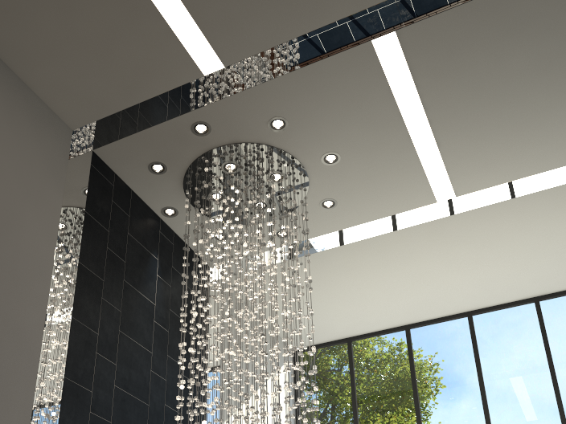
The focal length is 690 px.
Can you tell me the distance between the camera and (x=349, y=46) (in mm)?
6035

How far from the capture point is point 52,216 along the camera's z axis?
593cm

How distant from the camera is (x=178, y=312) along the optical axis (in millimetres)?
7463

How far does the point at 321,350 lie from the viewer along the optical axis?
33.7ft

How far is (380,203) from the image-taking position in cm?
768

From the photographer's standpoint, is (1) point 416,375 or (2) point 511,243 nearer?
(2) point 511,243

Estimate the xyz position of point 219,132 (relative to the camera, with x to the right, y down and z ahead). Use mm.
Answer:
(-606, -733, 6730)

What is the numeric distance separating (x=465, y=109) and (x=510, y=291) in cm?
352

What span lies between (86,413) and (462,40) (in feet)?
14.2

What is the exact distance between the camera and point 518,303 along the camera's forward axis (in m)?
9.43

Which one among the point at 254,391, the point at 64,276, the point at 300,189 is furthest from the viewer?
the point at 300,189

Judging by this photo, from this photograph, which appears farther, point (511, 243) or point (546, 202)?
point (511, 243)

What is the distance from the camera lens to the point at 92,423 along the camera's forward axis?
5.52 metres

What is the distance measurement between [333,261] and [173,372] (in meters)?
2.56

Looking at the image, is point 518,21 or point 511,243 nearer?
point 518,21

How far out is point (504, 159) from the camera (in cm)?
720

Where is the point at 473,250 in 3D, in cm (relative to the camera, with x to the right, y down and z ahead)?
(227, 48, 847)

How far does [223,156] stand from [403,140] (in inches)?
68.2

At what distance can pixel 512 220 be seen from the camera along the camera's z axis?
8.02 meters

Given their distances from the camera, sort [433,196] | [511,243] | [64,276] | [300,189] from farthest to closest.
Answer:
[511,243], [433,196], [300,189], [64,276]

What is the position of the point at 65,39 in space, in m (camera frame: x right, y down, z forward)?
(-1.76, -1.37, 5.84)

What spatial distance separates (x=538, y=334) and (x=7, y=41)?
23.3 feet

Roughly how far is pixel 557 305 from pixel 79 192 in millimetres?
6295
